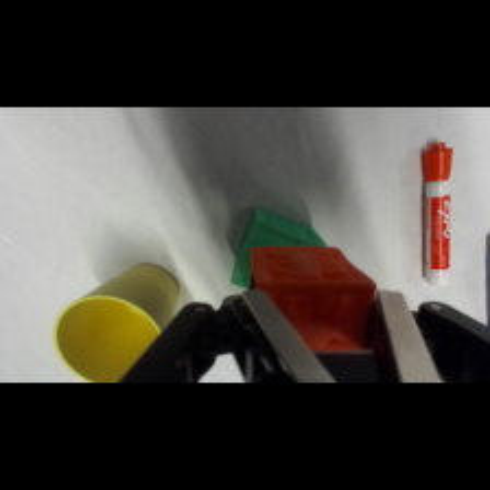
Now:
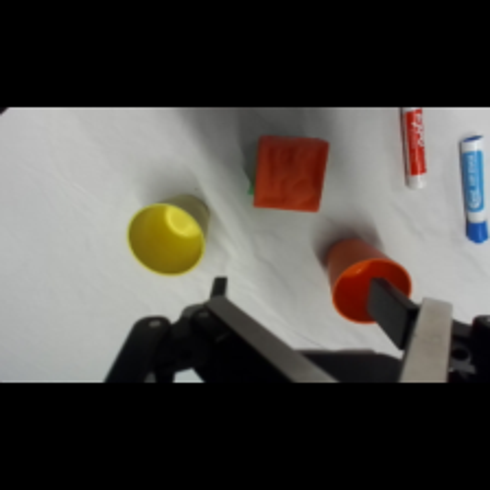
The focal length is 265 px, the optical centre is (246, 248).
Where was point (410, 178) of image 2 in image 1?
[429, 271]
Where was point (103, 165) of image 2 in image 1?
[46, 219]
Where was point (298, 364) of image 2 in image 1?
on the gripper
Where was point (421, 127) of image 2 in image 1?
[448, 217]
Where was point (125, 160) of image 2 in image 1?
[75, 217]
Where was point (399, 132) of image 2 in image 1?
[419, 216]
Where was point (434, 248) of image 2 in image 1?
hidden
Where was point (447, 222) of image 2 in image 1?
hidden
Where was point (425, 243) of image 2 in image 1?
hidden
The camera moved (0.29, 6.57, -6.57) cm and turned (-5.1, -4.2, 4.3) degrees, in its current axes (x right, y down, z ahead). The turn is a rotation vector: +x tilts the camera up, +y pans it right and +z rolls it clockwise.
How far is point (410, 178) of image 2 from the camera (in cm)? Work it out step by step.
Match in image 1: (429, 271)
Lens distortion: small
With the camera's turn undone = (429, 271) rotated by (5.1, 4.2, -4.3) degrees = (459, 233)
Parallax in y = 233 − 178 = 55 px
Pixels from centre = 233 − 248 = -15 px
Depth = (focal length × move down − pixels from centre × move ahead) / parallax = (265 × 6.57 − (-15) × (-6.57)) / 55 = (1741.05 − 98.55) / 55 = 1642.5 / 55 = 29.9 cm
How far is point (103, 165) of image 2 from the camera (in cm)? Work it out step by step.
Match in image 1: (46, 219)
Lens distortion: small
With the camera's turn undone = (46, 219) rotated by (5.1, 4.2, -4.3) degrees = (71, 211)
Parallax in y = 211 − 165 = 46 px
Pixels from centre = 211 − 248 = -37 px
Depth = (focal length × move down − pixels from centre × move ahead) / parallax = (265 × 6.57 − (-37) × (-6.57)) / 46 = (1741.05 − 243.09) / 46 = 1497.96 / 46 = 32.6 cm
